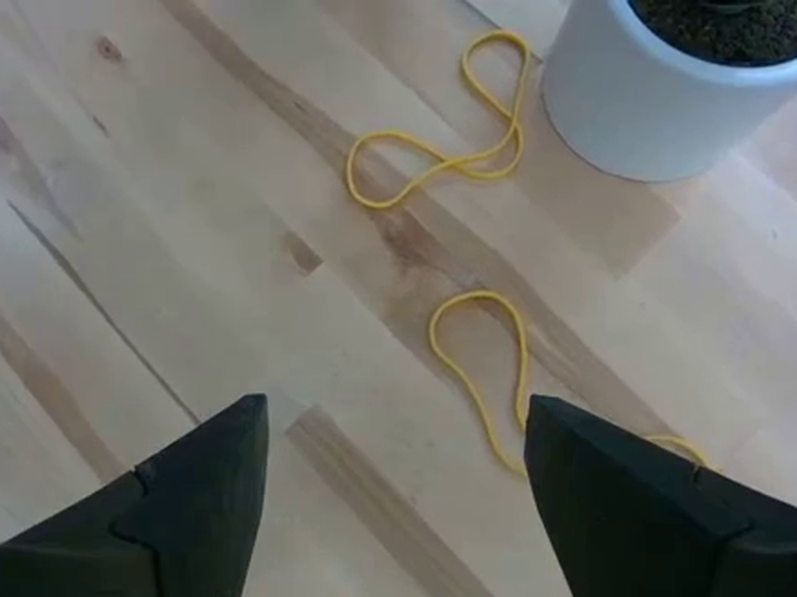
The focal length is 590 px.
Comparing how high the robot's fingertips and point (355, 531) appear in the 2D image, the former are higher.
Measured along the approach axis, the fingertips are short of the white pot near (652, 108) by 141mm.
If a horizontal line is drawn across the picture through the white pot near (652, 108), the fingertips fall below it.
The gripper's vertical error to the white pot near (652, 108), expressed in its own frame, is 55mm up.
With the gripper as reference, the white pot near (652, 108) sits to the right.
